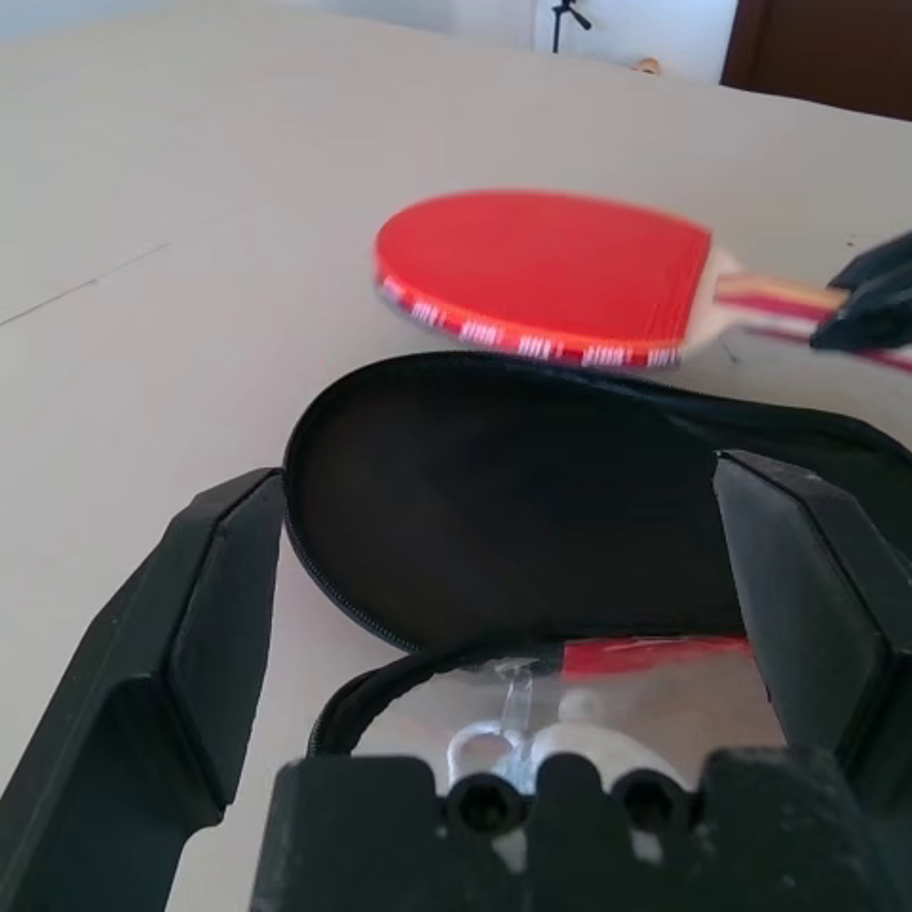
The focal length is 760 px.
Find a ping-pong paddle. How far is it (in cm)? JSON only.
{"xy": [555, 276], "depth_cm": 35.8}
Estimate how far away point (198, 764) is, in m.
0.085
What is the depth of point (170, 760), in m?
0.082
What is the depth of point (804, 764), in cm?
6.3
